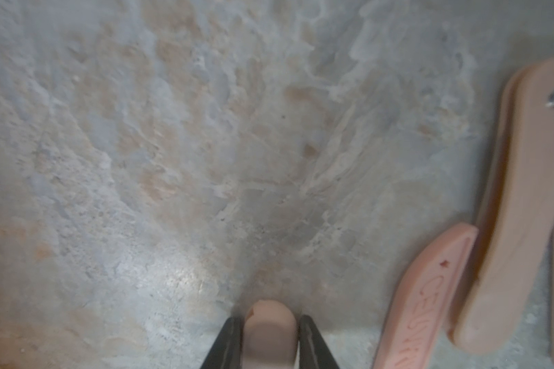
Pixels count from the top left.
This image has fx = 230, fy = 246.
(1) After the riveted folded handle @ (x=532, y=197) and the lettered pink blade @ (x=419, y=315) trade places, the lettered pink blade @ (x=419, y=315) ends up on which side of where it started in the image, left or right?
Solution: right
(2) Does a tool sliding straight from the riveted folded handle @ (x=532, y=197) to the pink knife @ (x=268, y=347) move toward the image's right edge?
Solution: no
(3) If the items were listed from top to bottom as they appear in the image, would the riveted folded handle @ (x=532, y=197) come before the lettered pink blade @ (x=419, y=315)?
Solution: yes
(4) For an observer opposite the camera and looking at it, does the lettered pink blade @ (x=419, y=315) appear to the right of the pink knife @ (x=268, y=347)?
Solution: no
